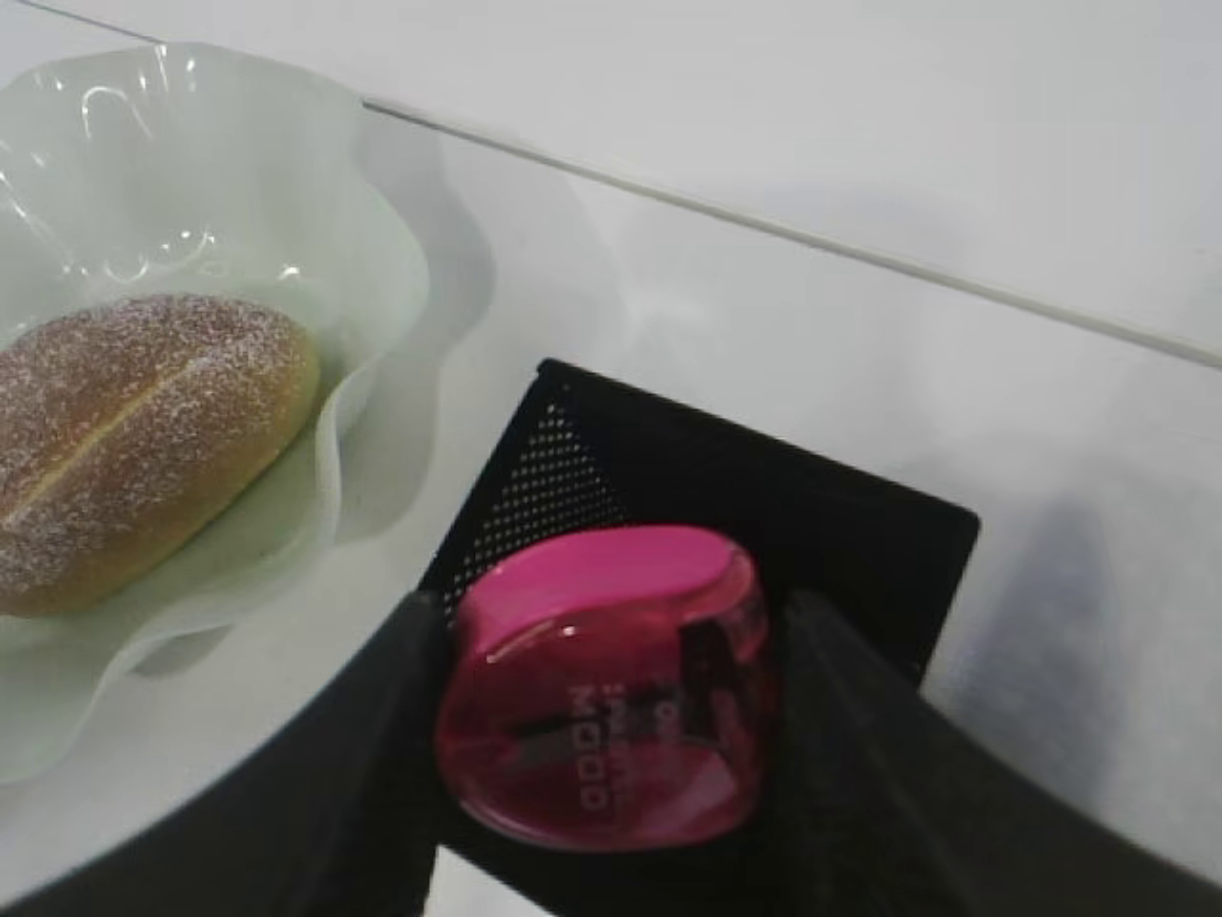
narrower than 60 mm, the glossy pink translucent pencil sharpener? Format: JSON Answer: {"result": true}
